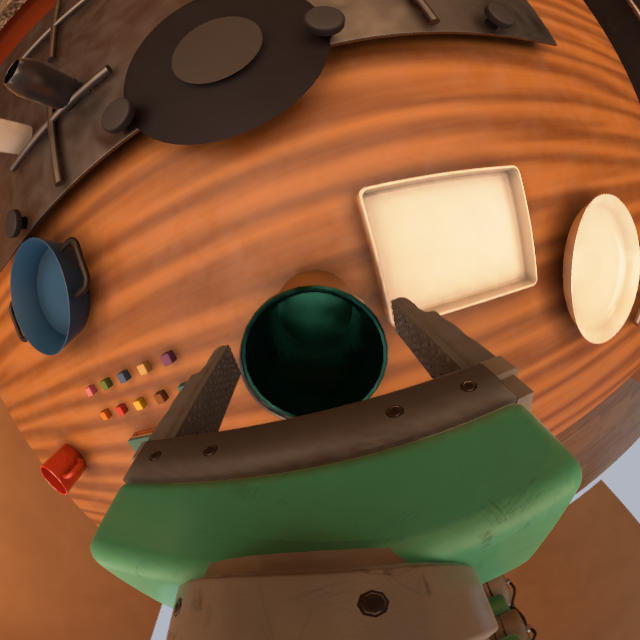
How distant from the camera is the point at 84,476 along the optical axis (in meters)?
0.447

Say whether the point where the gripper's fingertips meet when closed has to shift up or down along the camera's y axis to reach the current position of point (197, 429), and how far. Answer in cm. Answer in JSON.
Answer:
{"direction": "down", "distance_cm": 3.7}

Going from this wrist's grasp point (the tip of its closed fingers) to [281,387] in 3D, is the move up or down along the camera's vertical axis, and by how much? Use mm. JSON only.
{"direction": "down", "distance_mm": 40}

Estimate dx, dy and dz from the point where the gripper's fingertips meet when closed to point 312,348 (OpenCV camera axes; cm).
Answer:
(-0.4, 2.0, 13.2)

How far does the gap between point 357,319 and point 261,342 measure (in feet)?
0.339

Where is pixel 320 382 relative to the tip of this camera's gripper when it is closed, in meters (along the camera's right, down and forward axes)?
(0.005, 0.042, 0.055)

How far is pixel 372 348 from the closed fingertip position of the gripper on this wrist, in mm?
48

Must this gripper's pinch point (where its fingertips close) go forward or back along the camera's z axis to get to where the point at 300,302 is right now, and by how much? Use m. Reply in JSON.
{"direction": "forward", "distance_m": 0.129}

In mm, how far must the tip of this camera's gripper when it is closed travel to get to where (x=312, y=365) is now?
95

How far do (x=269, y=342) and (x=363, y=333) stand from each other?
0.272 feet

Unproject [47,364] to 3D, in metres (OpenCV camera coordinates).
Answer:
(-0.528, 0.086, 0.360)

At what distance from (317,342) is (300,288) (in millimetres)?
162

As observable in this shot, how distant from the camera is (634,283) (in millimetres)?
275

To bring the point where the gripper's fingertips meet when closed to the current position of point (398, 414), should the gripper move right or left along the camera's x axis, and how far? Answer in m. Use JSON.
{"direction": "right", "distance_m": 0.024}

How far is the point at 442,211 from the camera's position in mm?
299

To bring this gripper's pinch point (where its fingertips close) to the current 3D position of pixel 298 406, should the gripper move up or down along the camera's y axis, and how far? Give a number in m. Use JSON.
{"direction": "down", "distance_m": 0.054}

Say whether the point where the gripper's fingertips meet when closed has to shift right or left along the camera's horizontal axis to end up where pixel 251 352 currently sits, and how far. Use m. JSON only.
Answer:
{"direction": "left", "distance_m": 0.044}

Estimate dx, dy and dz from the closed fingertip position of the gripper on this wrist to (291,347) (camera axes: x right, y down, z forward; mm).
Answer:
(-25, 17, 112)

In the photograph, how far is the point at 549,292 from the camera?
33.1 cm

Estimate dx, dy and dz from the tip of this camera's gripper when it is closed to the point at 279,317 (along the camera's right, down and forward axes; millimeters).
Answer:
(-41, -15, 133)
